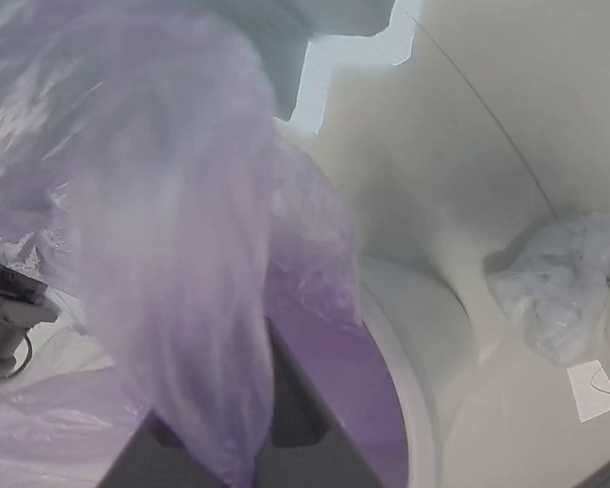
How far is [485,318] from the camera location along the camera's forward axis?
0.304 m

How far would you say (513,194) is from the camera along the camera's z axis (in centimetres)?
29.3

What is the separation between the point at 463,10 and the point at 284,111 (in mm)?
277

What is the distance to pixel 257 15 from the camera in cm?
32.9

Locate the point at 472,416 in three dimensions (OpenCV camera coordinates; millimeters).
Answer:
(168, 176, 300)

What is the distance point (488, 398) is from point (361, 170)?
0.286 meters

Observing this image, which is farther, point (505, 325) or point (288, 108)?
point (288, 108)

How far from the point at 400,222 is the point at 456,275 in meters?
0.084

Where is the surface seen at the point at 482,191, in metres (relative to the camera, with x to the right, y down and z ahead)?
(0.183, -0.045, 0.312)

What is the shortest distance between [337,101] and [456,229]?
235 mm

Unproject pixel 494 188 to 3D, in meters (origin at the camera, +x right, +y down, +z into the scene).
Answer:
(0.193, -0.046, 0.305)

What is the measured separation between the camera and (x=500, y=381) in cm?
28.9

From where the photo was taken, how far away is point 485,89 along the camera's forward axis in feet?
1.005

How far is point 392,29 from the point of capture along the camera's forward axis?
0.371 metres

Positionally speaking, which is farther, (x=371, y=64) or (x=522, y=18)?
(x=371, y=64)

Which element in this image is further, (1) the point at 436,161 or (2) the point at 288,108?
(2) the point at 288,108

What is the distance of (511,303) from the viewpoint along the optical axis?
0.815 feet

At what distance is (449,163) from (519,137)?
0.079 m

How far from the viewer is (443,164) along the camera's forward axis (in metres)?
0.336

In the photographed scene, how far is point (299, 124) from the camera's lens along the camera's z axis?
459 mm

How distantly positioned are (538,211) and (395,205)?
0.151m
